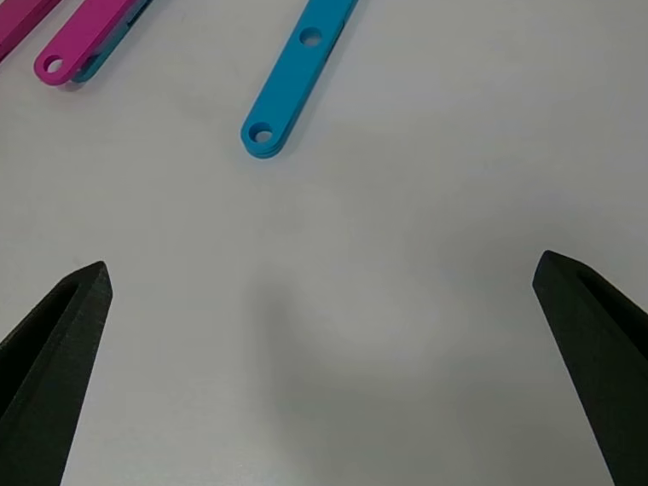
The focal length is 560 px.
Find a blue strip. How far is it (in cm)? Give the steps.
Position in the image: (300, 62)
Opposite edges: (280, 54), (319, 74)
Size in the image = √((319 - 280)² + (74 - 54)²) = 44 px
True size ≈ 1.9 cm
Depth = focal length · true size / size in the image = 560 · 1.9 / 44 = 24.2 cm
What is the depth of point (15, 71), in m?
0.270
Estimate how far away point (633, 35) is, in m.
0.224
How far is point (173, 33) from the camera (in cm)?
26.0
